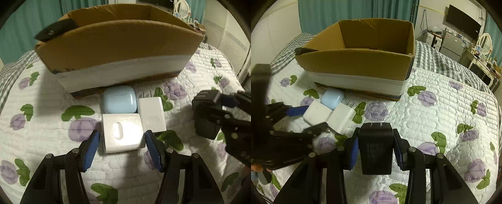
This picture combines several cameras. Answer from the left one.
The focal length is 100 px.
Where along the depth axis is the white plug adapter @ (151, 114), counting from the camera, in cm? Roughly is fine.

13 centimeters

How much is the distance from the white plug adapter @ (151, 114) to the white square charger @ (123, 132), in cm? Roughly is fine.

5 centimeters

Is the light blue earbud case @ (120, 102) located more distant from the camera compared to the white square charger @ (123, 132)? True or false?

true

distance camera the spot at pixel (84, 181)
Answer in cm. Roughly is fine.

9 centimeters

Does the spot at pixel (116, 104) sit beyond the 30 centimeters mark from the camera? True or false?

false

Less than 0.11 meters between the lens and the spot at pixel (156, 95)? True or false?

false

